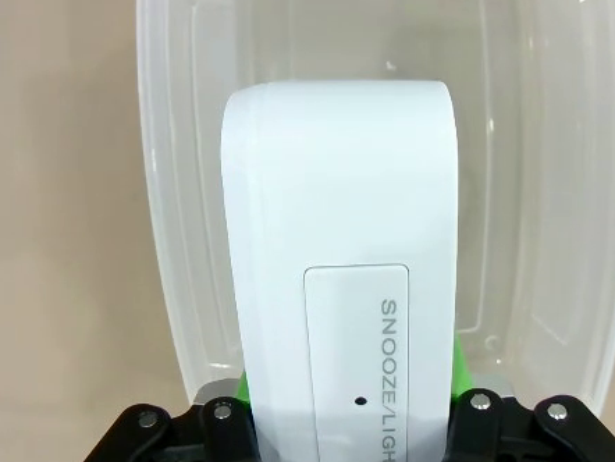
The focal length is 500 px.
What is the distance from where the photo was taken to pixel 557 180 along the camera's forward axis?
0.858ft

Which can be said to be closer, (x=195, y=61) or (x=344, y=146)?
(x=344, y=146)

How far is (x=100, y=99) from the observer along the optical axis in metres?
0.314

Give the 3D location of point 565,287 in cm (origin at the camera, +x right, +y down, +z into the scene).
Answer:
(14.3, 3.3, 25.7)

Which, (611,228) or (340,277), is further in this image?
(611,228)

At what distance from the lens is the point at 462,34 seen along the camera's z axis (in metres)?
0.272

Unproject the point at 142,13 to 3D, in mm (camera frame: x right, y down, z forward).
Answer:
(-71, -90, 193)

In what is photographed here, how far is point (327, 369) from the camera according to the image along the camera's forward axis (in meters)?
0.098

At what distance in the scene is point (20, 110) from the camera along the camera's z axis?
1.065 feet

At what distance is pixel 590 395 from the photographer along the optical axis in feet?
0.736

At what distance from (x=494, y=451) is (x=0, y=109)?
0.383 meters

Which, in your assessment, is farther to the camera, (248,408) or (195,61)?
(195,61)

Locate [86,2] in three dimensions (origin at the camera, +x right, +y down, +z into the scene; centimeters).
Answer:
(-15.2, -15.0, 29.6)

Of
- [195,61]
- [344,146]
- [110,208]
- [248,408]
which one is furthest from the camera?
[110,208]

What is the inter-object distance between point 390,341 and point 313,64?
229mm

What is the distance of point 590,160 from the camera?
21.9 cm

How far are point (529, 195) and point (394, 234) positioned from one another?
0.233 metres

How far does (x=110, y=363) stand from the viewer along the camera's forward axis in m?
0.375

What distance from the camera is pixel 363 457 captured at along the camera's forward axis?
104 millimetres

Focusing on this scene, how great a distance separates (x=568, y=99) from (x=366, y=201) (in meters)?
0.202

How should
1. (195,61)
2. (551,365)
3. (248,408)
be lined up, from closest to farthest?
1. (248,408)
2. (195,61)
3. (551,365)

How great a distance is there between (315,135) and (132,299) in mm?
304

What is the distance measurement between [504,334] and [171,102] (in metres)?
0.254
